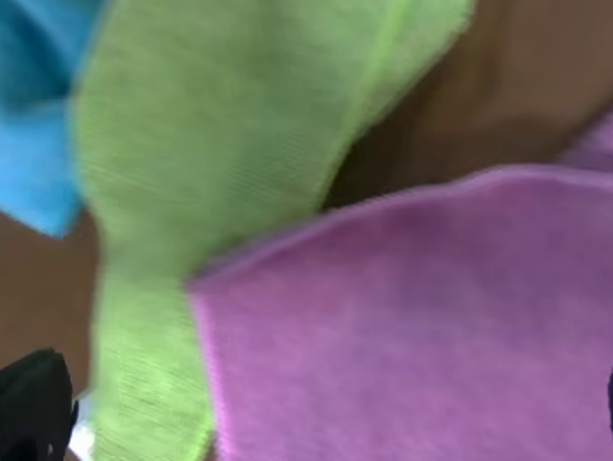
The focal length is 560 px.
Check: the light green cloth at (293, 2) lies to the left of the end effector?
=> Yes.
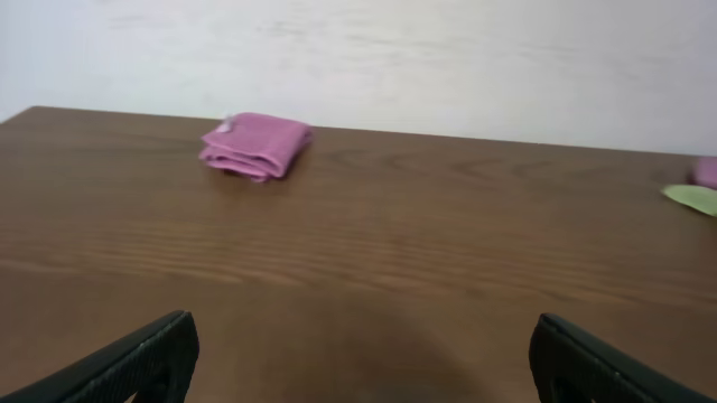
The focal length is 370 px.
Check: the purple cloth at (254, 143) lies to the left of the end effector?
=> Yes.
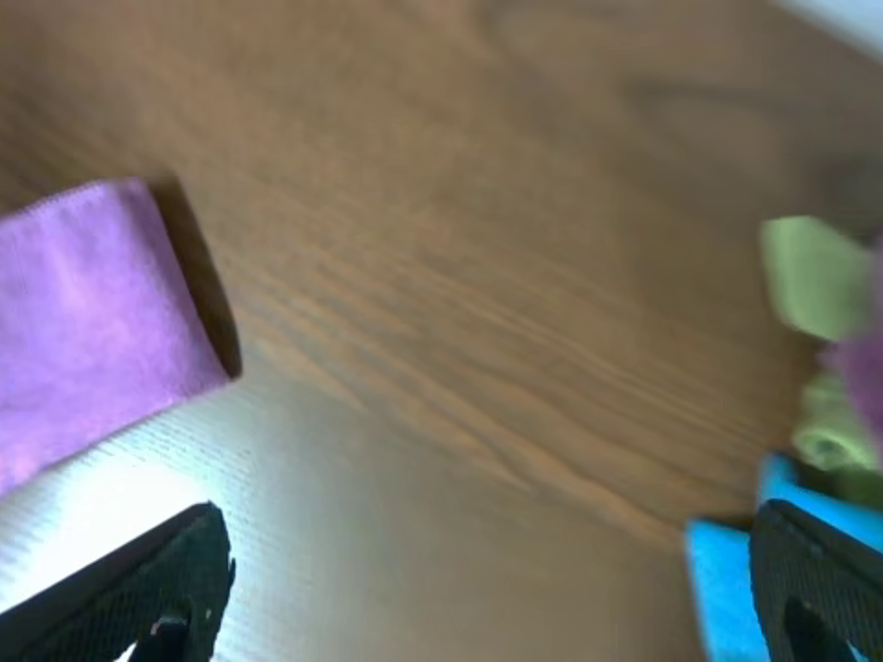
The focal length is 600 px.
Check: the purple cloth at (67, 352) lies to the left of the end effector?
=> Yes.
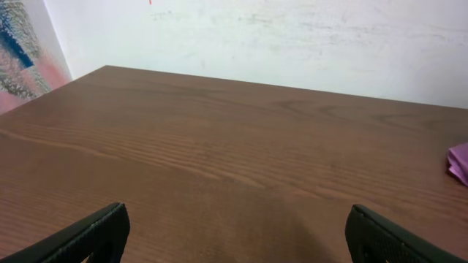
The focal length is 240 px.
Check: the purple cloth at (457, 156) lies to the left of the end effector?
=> No.
